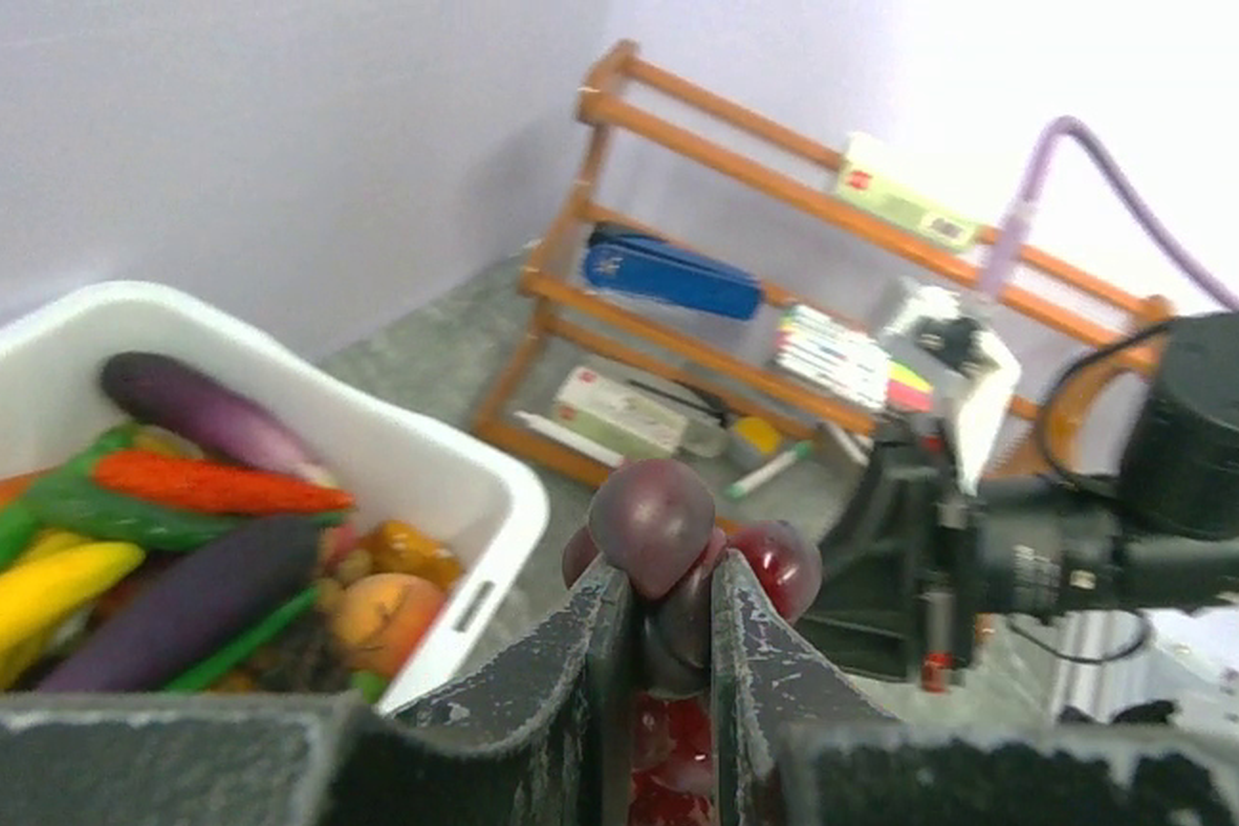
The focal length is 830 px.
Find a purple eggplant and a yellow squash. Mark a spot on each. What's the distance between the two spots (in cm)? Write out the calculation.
Purple eggplant: at (222, 587), depth ≈ 44.5 cm
Yellow squash: at (25, 601), depth ≈ 41.4 cm
Gap across the image ≈ 8.3 cm
Depth gap = 44.5 − 41.4 = 3.1 cm
Distance = √(gap across the image² + depth gap²) = √(8.3² + 3.1²) = 8.9 cm
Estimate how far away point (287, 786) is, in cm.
3.3
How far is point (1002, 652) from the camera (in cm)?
77.4
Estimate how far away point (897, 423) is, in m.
0.34
